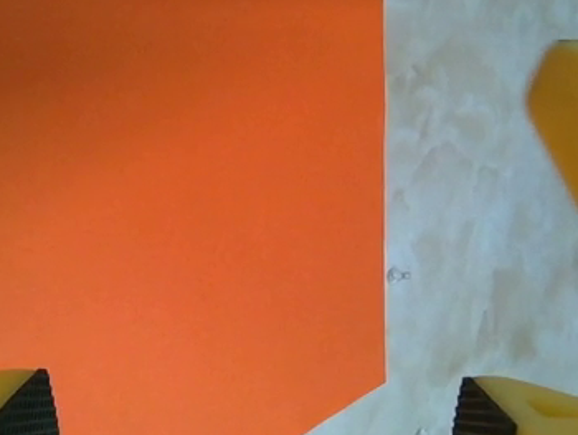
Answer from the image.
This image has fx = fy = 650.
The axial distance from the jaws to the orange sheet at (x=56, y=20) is 69 millimetres.
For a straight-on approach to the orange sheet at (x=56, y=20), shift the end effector 43 millimetres left and 39 millimetres up.
